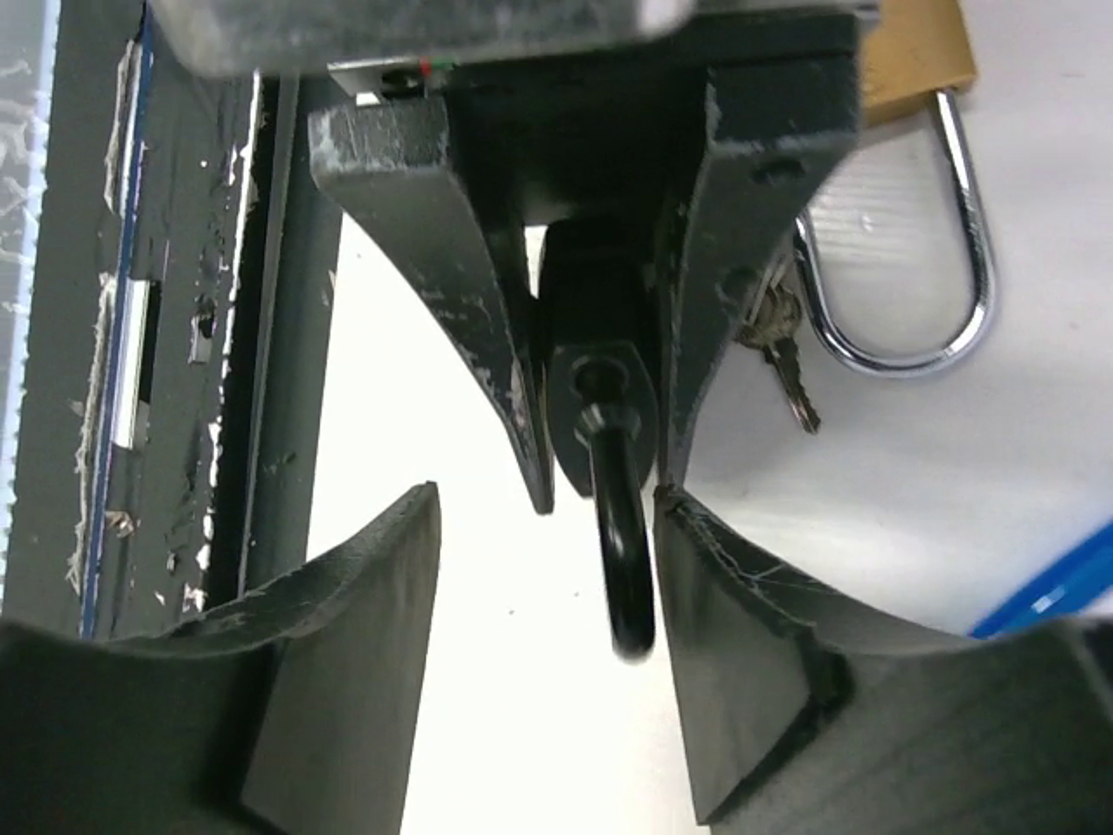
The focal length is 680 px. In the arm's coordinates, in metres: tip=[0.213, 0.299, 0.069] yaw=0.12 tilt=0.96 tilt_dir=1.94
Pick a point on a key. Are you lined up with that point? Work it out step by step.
Key: pixel (771, 334)
Spot straight below the gripper: (572, 490)
Error right in the picture ≈ 0.046 m
Error up in the picture ≈ 0.043 m
Picture right, in the arm's axes = (cos(yaw), sin(yaw)) = (cos(0.12), sin(0.12)) = (0.993, 0.120)
Picture up, in the arm's axes = (-sin(yaw), cos(yaw)) = (-0.120, 0.993)
Move = error right · picture right + error up · picture up = 0.046 · (0.993, 0.120) + 0.043 · (-0.120, 0.993) = (0.041, 0.048) m
Target = tip + move = (0.213, 0.299) + (0.041, 0.048) = (0.254, 0.347) m
Distance to move = √(0.041² + 0.048²) = 0.063 m
Lined up (within 0.02 m)? 0.063 ≥ 0.02, so no
